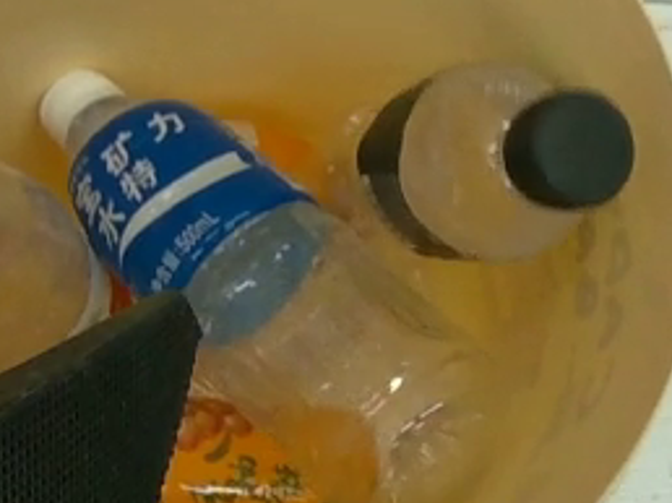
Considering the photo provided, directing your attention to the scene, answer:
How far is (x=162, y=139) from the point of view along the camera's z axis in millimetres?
354

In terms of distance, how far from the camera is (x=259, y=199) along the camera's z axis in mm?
341

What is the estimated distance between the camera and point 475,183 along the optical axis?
0.943 feet

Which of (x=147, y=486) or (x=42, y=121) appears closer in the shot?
(x=147, y=486)

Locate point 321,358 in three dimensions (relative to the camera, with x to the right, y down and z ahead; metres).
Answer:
(-0.003, 0.033, 0.325)

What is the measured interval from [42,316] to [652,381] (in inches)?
6.51

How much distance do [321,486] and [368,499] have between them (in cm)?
2.1

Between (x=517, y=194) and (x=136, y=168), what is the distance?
13.4 cm

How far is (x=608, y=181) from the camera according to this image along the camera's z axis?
0.871 feet

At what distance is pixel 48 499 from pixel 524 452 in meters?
0.20

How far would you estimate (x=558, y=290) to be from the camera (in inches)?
13.38

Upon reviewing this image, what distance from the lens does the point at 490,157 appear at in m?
0.28

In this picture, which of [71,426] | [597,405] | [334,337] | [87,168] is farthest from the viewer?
[87,168]

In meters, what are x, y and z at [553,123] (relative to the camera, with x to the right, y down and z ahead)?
(0.057, -0.034, 0.263)

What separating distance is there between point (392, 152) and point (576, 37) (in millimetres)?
69

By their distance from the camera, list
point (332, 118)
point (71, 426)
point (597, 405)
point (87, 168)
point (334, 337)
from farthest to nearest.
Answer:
point (332, 118)
point (87, 168)
point (334, 337)
point (597, 405)
point (71, 426)

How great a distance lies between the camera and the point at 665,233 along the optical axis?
0.26m

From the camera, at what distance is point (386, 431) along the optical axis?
1.047ft

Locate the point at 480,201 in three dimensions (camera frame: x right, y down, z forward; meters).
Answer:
(0.041, -0.014, 0.289)

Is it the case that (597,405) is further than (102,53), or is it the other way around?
(102,53)

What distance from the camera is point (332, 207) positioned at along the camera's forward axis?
40.3 cm

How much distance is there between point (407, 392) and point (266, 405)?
0.04 meters

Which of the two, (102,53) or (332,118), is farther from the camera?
(332,118)
